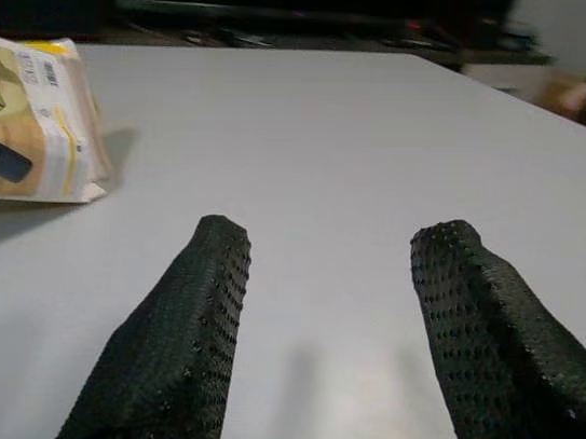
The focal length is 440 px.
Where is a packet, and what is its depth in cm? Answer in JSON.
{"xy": [19, 115], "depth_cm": 23.8}
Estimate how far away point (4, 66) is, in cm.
23.9
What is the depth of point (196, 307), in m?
0.067
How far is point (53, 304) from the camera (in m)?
0.207
